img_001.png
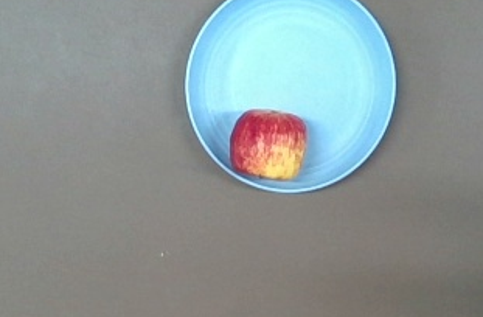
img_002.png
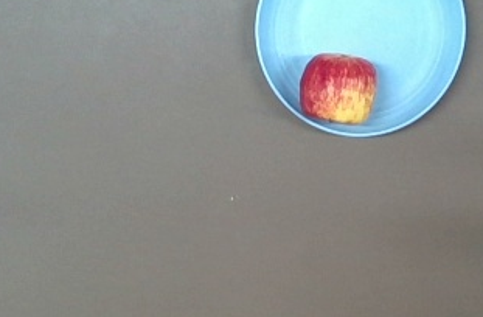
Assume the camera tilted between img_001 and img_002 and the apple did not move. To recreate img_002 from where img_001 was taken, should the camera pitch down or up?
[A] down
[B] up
A
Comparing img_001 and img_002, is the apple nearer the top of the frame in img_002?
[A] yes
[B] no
A
